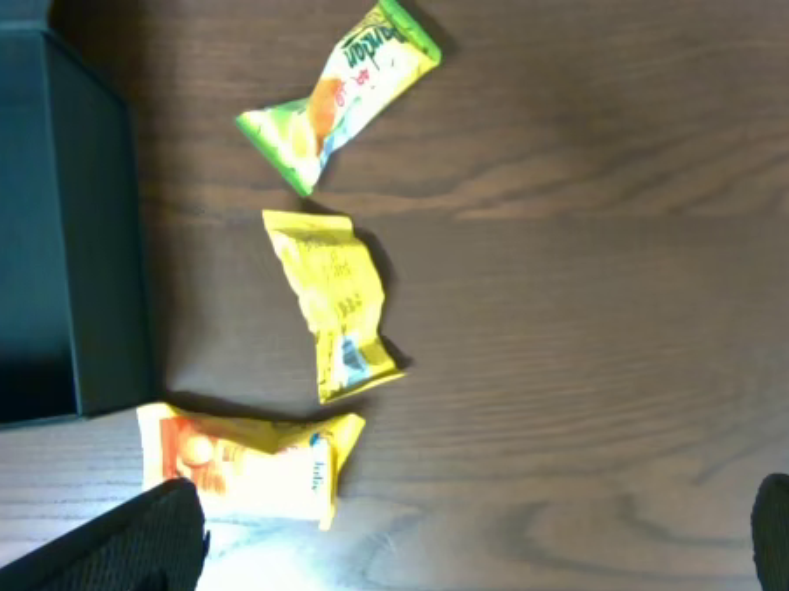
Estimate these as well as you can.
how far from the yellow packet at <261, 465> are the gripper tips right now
Around 23.7 centimeters.
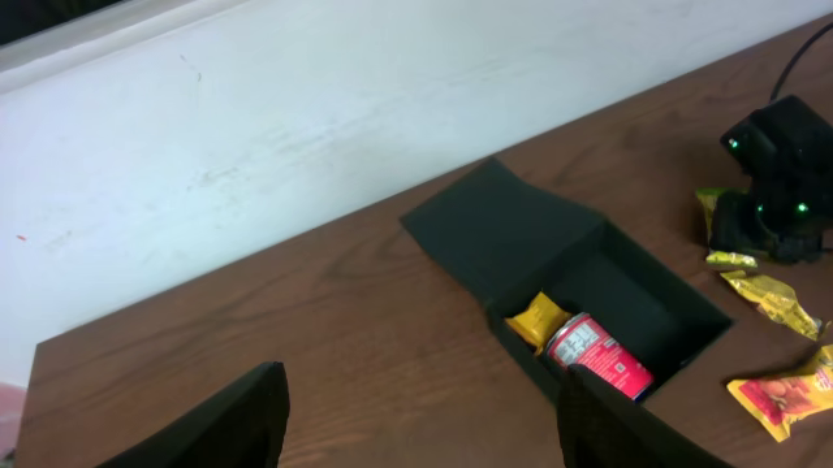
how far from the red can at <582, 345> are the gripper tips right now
Around 43.2 centimeters.
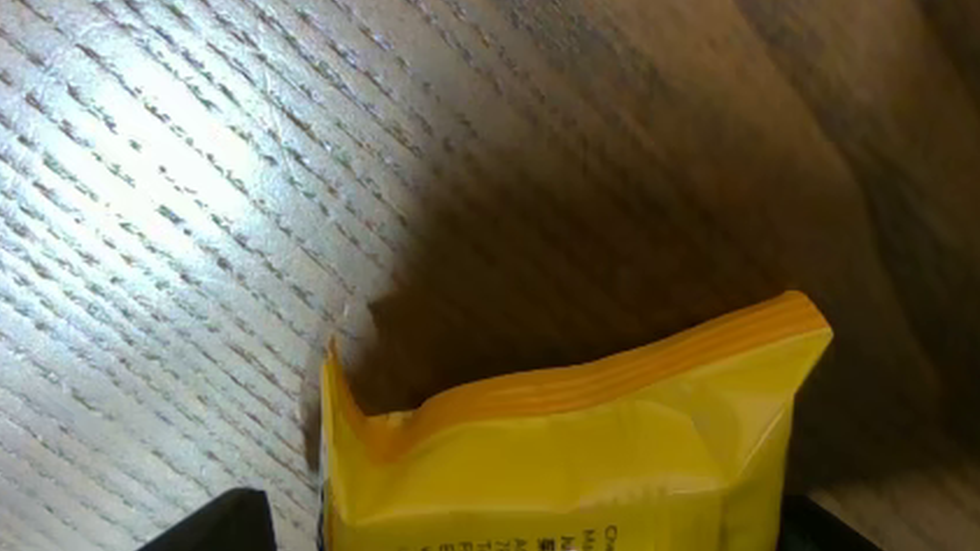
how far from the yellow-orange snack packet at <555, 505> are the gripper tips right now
Around 1.9 centimeters.
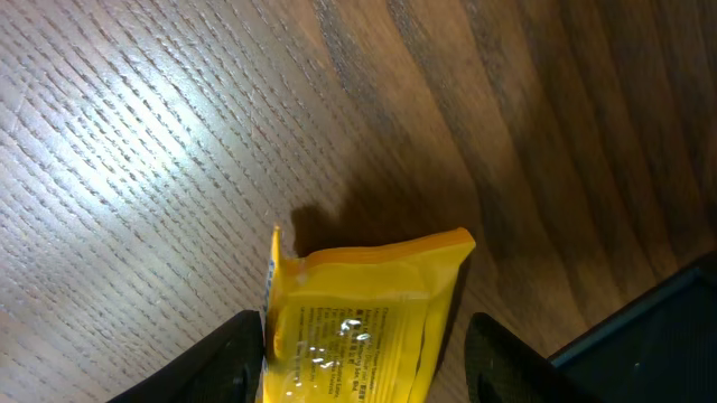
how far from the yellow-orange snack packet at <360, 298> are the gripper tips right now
Around 0.9 centimeters.
